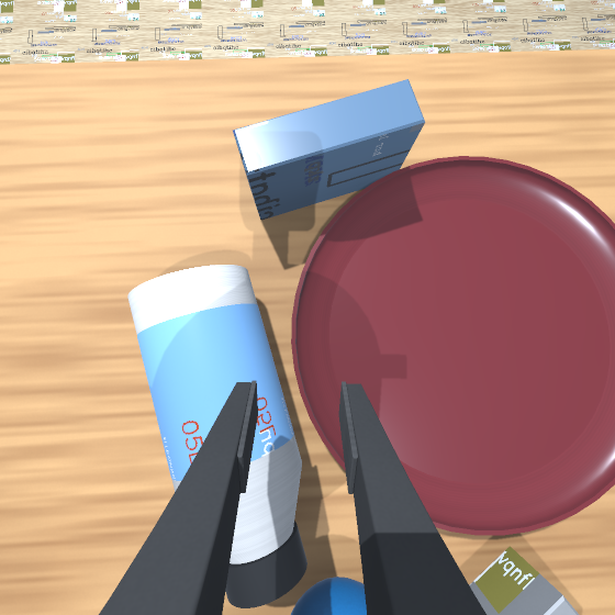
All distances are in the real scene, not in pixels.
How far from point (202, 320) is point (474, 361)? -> 4.7 in.
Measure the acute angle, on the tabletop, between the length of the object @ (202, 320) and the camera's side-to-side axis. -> 73°.
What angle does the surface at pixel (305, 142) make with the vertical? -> 90°.
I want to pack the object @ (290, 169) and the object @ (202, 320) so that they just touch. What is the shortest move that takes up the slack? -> 1.1 in.
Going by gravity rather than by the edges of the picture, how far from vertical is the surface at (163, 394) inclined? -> 53°.
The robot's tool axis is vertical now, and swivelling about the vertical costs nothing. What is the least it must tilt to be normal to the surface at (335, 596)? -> 78°.
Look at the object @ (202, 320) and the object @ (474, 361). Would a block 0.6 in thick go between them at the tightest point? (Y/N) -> N.
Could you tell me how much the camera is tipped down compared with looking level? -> 83°.
